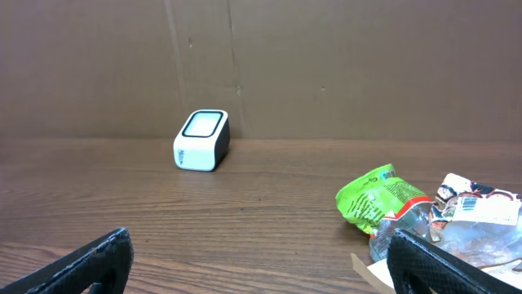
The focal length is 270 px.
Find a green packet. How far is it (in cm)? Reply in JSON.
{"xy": [376, 195], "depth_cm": 34.1}
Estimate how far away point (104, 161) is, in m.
0.600
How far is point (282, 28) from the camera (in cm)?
54.4
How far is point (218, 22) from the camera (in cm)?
56.6
